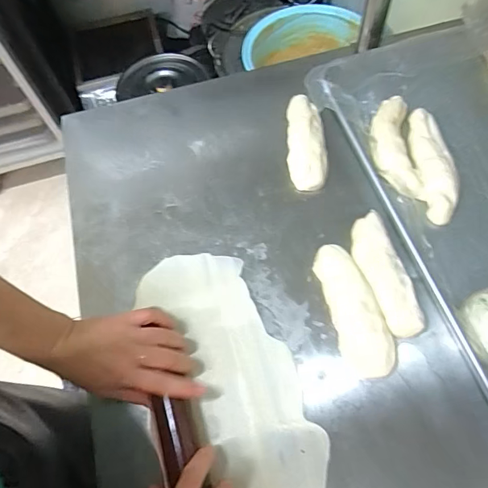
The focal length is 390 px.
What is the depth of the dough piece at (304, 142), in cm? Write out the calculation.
Edge pixels: (306, 95), (307, 191)
Real size ≈ 13.7 cm
Apparent size = √((307 − 306)² + (191 − 95)²) = 96 px
Distance = focal length × real size ÷ apparent size = 390 × 13.7 ÷ 96 = 55.7 cm
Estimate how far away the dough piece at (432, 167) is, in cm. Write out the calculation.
Edge pixels: (421, 108), (446, 224)
Real size ≈ 16.2 cm
Apparent size = √((446 − 421)² + (224 − 108)²) = 119 px
Distance = focal length × real size ÷ apparent size = 390 × 16.2 ÷ 119 = 53.1 cm
